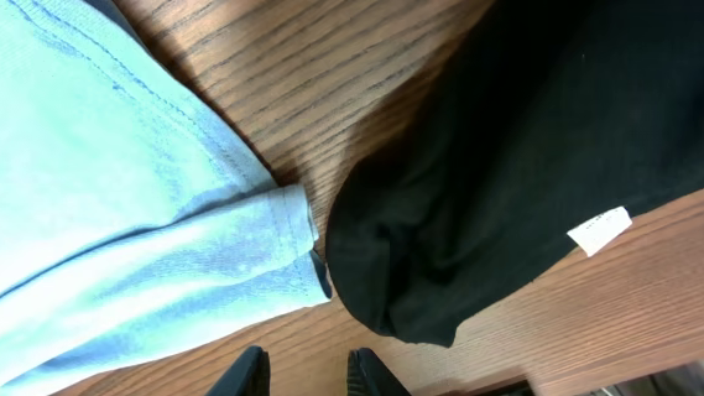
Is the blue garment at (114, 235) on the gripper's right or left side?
Left
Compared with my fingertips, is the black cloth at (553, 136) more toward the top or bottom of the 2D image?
Top
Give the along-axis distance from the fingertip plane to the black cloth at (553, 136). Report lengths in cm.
~5.1 centimetres
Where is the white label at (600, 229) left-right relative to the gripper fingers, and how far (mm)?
144 millimetres right
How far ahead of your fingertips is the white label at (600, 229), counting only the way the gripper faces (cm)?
~10.6 centimetres
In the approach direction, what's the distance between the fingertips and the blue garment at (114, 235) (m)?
~0.102 metres
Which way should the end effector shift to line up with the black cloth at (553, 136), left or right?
Right
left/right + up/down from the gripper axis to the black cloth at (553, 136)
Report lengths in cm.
7.5 centimetres right, 4.4 centimetres up
